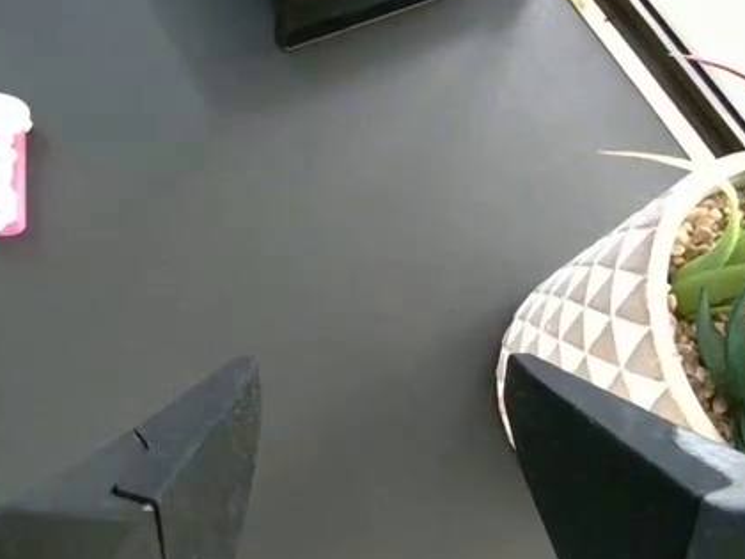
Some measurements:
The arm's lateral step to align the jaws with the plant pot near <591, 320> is 3.0 inches right.
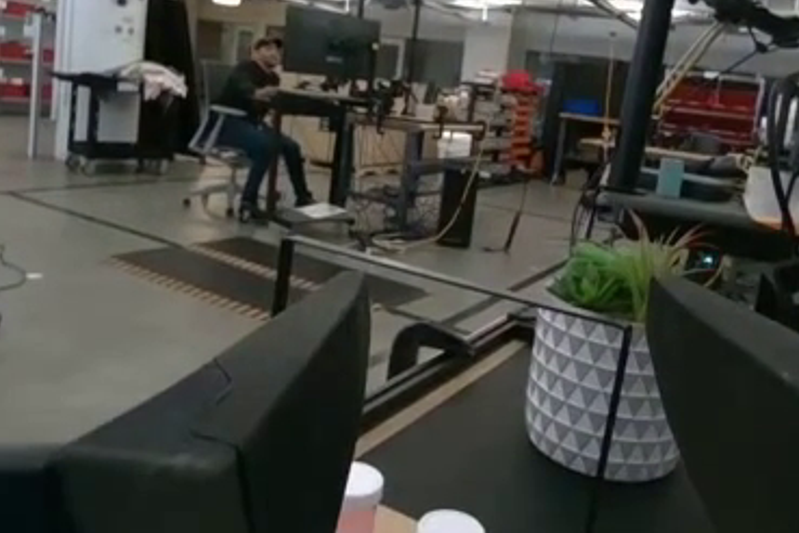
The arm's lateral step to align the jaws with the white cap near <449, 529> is 0.4 inches left.
